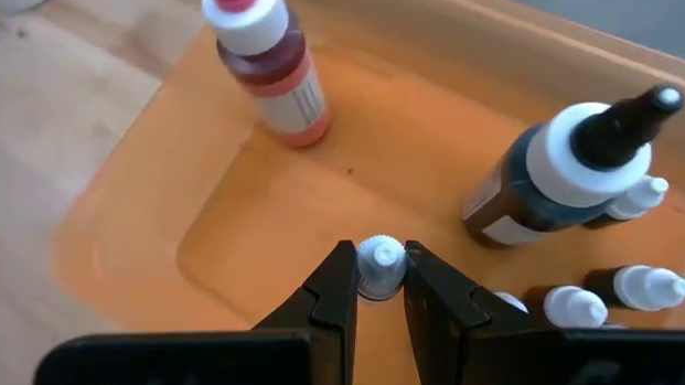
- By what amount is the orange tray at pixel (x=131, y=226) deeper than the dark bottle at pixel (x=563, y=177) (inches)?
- 4.4 inches.
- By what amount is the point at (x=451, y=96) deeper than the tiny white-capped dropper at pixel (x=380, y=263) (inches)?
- 4.2 inches.
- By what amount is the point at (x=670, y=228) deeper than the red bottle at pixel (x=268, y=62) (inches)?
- 1.6 inches.
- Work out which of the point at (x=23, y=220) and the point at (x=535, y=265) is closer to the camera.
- The point at (x=535, y=265).
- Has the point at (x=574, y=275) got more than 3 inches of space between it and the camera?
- Yes.
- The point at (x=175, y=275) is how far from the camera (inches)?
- 7.7 inches.
